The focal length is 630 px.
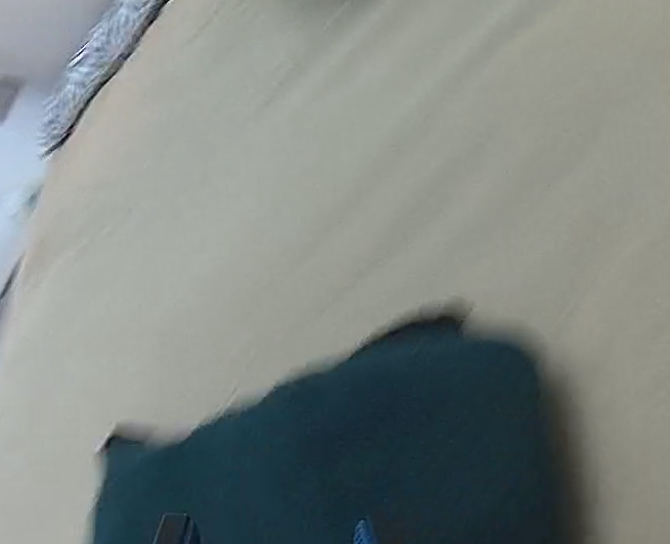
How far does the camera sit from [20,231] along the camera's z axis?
77.50 inches

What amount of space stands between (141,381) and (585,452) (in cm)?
32.1

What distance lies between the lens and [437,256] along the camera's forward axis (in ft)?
0.794

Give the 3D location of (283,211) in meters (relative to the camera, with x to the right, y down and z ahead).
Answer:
(-0.028, -0.035, 0.356)

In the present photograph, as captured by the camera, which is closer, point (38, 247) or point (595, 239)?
point (595, 239)

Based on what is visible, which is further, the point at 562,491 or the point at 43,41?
the point at 43,41

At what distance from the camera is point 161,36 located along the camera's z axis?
1.005 metres

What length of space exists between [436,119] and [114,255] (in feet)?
1.374

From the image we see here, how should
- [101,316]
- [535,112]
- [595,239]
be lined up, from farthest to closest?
[101,316] > [535,112] > [595,239]

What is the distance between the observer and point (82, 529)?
383 millimetres

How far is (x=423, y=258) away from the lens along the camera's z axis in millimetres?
248

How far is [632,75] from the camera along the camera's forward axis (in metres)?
0.204

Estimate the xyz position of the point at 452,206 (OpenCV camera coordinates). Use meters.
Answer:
(0.047, -0.027, 0.249)

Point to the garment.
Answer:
(342, 455)

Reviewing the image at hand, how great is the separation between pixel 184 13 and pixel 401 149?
789 mm

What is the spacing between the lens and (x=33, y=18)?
1.486m

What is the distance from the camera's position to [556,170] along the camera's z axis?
0.215m

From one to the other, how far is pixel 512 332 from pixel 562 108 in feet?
0.301
